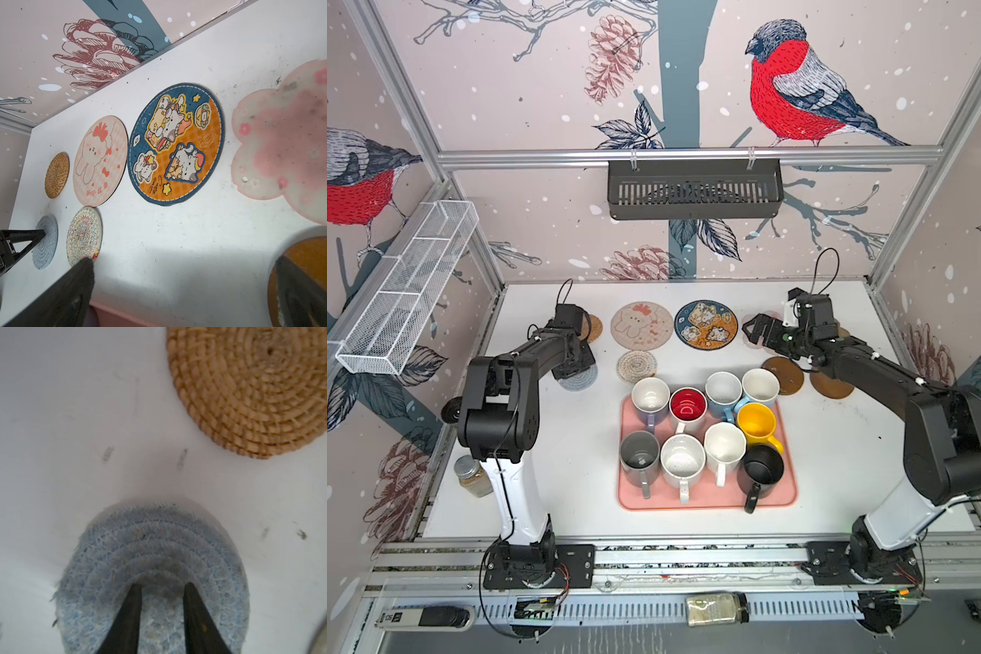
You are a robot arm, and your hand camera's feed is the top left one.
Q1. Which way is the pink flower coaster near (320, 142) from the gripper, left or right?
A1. Right

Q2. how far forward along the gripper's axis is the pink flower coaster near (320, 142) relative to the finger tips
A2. ~4.2 inches

